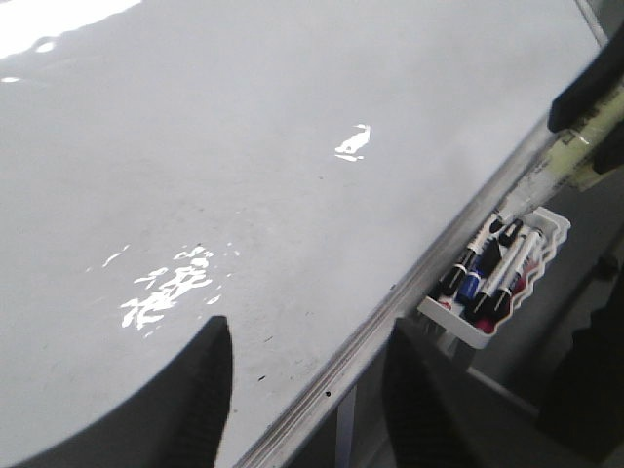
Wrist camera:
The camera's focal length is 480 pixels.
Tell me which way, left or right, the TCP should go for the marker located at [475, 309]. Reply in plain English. The lateral correction needed for the marker located at [475, 309] is to the right.
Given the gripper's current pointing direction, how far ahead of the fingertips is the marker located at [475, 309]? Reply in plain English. Counting only the direction the gripper points, the marker located at [475, 309] is ahead of the jaw tips by 0.332 meters.
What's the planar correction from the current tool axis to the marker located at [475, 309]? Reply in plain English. In the end effector's frame, pointing the fingers straight at the marker located at [475, 309] calls for a shift of 0.172 meters to the right and 0.194 meters down.
